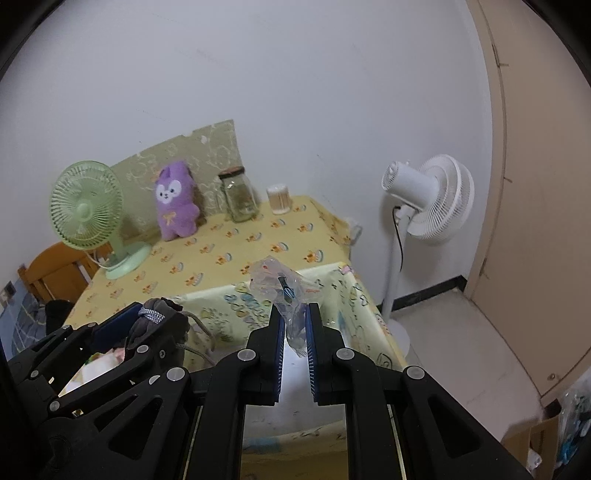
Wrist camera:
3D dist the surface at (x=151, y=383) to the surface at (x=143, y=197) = 74.5 centimetres
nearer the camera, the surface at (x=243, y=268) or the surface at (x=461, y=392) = the surface at (x=243, y=268)
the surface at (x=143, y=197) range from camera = 61.2 centimetres
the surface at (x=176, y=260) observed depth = 48.6 centimetres
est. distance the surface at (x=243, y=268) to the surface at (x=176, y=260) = 19.8 centimetres
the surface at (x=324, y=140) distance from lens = 61.9 centimetres
